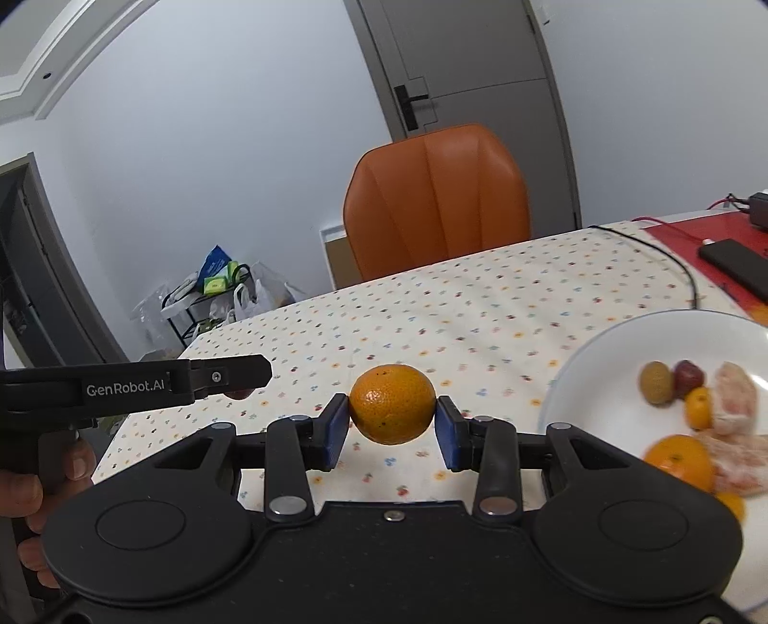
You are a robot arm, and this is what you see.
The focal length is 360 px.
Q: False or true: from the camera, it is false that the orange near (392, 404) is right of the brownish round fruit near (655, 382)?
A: True.
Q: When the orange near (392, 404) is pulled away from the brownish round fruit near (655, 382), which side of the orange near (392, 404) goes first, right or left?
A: Left.
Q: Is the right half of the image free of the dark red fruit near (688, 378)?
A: No.
